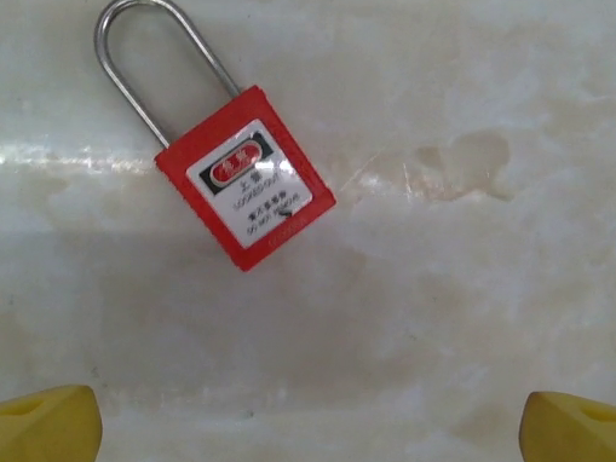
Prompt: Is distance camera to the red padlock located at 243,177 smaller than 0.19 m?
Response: yep

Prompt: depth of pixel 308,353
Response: 18.3 cm

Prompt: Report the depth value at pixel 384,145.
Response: 17.5 cm

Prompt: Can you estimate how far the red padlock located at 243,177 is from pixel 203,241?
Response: 3.3 cm

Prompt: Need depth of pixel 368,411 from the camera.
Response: 19.5 cm

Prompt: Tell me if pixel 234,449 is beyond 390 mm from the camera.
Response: nope

